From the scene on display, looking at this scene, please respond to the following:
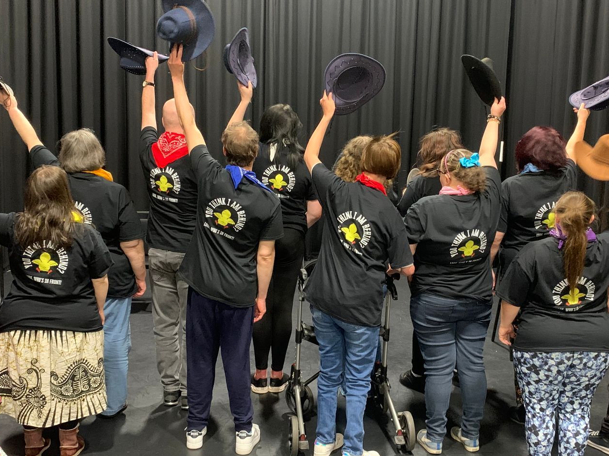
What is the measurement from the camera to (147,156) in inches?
132

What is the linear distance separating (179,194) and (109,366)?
3.08 feet

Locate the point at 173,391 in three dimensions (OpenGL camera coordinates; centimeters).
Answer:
(-72, -90, -360)

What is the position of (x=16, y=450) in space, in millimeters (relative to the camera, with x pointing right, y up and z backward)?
(-1357, -1054, -3144)

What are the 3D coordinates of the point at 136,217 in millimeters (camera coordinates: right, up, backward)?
(-823, 55, -3200)

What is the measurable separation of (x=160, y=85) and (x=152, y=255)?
4005 millimetres

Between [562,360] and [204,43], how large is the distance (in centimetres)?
214

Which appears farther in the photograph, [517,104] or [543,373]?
[517,104]

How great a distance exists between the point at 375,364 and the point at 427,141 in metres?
1.27

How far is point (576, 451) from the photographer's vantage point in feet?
9.18

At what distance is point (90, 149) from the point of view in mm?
3109

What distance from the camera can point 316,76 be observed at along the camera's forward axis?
7.28 metres

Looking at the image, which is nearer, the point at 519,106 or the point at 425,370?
the point at 425,370

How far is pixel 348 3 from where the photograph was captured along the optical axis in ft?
23.5

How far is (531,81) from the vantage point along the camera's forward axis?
6538 millimetres

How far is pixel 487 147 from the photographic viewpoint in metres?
3.07

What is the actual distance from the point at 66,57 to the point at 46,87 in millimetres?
360

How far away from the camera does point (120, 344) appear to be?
10.8 ft

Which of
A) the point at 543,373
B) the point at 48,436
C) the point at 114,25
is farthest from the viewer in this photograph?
the point at 114,25

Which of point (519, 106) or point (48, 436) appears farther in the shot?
point (519, 106)

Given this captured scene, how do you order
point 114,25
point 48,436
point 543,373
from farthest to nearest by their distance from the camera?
1. point 114,25
2. point 48,436
3. point 543,373

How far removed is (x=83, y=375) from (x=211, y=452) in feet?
2.33

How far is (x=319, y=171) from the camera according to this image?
110 inches
